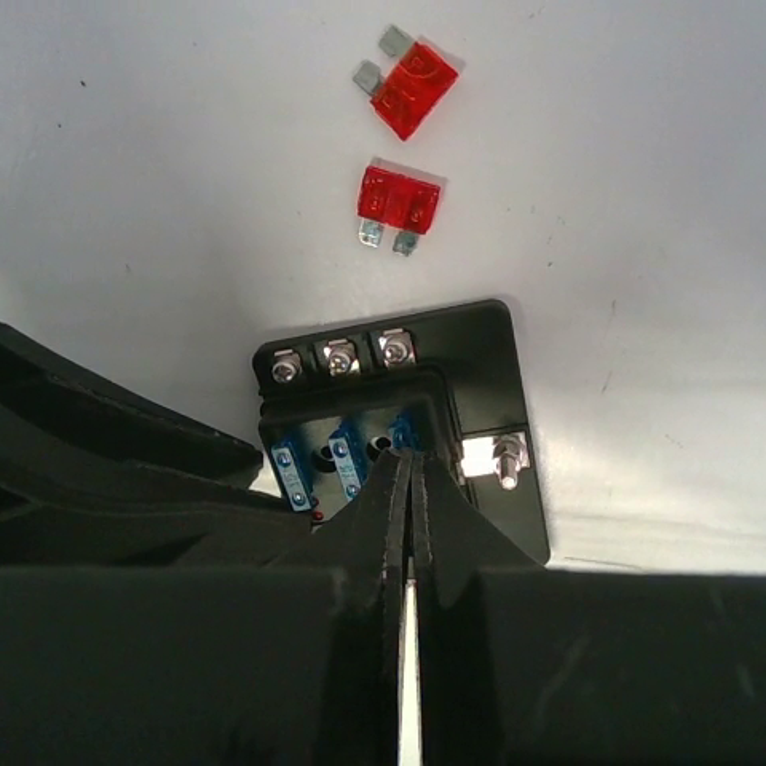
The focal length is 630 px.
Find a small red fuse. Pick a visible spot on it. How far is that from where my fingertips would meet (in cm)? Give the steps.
Where the fingertips would meet: at (398, 463), depth ≈ 14.9 cm
Small red fuse: at (420, 80), depth ≈ 14.1 cm
Forward = object depth - fingertip depth = 14.1 - 14.9 = -0.8 cm
Right of the fingertips ≈ 0.5 cm
Down from the fingertips ≈ -8.7 cm
Total distance = sqrt(forward^2 + right^2 + down^2) = sqrt((-0.8)^2 + 0.5^2 + (-8.7)^2) = 8.8 cm
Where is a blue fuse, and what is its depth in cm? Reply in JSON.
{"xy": [292, 474], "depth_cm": 16.1}
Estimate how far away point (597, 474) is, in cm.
18.4
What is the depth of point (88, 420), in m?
0.142
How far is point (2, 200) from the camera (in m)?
0.161
